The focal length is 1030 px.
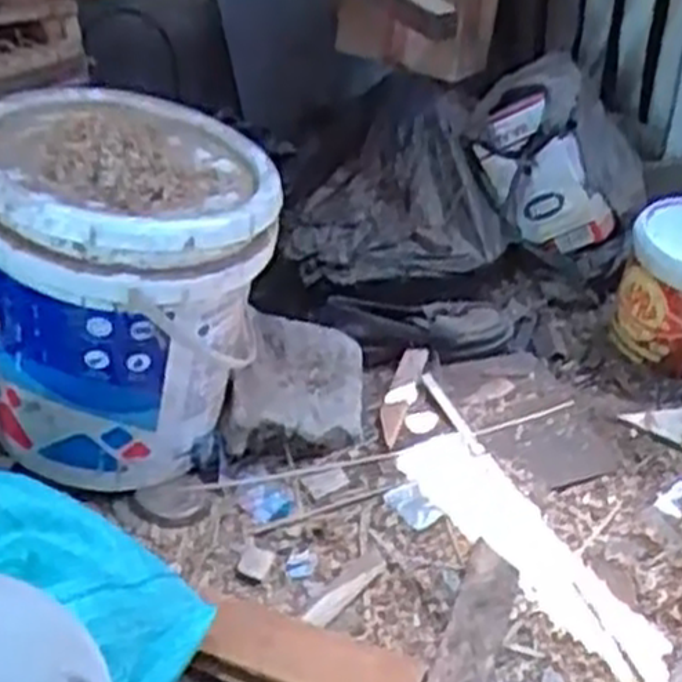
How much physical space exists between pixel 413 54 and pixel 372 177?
0.606 ft

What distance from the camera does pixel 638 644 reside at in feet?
3.30

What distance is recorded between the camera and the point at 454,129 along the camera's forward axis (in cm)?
150.3

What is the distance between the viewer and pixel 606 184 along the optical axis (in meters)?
1.46

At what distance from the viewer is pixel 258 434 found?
4.037 feet

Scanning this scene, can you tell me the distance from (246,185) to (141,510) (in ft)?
1.25

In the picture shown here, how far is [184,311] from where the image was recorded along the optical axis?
3.398 feet

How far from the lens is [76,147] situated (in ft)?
3.68

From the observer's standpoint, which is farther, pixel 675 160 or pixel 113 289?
pixel 675 160

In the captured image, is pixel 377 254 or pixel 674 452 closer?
pixel 674 452

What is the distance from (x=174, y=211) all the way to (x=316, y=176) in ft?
1.83

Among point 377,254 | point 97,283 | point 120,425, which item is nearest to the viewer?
point 97,283

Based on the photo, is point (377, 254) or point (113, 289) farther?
point (377, 254)

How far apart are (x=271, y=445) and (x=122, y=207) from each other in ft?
1.17

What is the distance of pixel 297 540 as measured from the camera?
44.68 inches

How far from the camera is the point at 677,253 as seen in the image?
1.26 meters

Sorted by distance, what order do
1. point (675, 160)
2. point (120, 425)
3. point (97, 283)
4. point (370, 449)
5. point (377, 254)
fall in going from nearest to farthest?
point (97, 283), point (120, 425), point (370, 449), point (377, 254), point (675, 160)

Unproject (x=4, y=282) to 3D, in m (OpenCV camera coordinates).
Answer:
(-0.326, -0.053, 1.070)

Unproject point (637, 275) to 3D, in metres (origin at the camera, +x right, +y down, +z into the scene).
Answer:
(0.380, -0.085, 1.313)

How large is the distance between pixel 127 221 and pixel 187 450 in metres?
0.31

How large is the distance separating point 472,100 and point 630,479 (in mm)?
639

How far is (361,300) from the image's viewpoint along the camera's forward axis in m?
1.44

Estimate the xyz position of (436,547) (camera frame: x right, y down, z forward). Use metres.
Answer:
(0.105, 0.227, 1.117)
